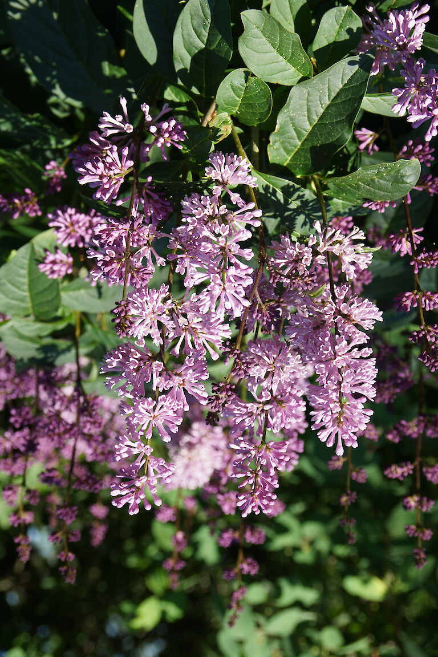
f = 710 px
Determine the physical width of the green leaf located at (319, 117).
Answer: I'd say 4.8 cm.
Find the depth of the green leaf located at (319, 117).
Answer: About 46.7 cm from the camera.
Determine the length of the green leaf located at (319, 117).
Answer: 9.0 cm, roughly.
